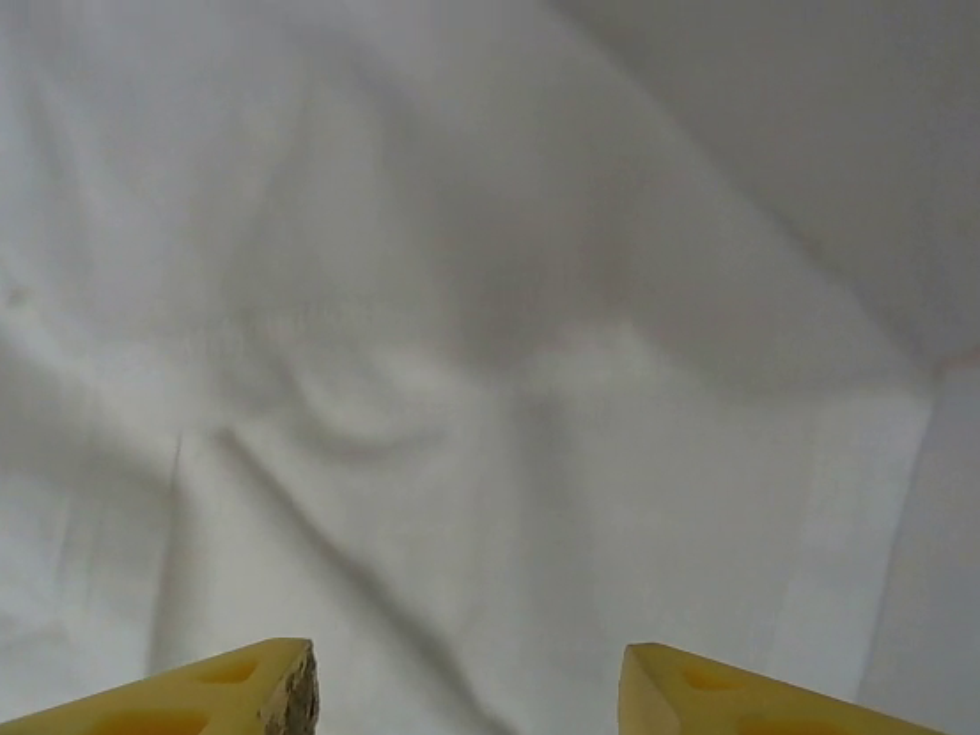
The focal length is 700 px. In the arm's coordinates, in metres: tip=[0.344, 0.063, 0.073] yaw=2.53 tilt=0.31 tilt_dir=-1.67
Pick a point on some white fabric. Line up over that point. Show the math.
White fabric: at (353, 326)
Spot straight below the gripper: (510, 528)
Gap right in the image ≈ -0.034 m
Gap up in the image ≈ 0.043 m
Image right, in the arm's axes = (cos(yaw), sin(yaw)) = (cos(2.53), sin(2.53)) = (-0.819, 0.574)
Image up, in the arm's axes = (-sin(yaw), cos(yaw)) = (-0.574, -0.819)
Move = gap right × image right + gap up × image up = -0.034 × (-0.819, 0.574) + 0.043 × (-0.574, -0.819) = (0.003, -0.055) m
Target = tip + move = (0.344, 0.063) + (0.003, -0.055) = (0.347, 0.008) m
Distance to move = √(0.003² + (-0.055)²) = 0.055 m
Lined up before the move (within 0.02 m)? 0.055 ≥ 0.02, so no
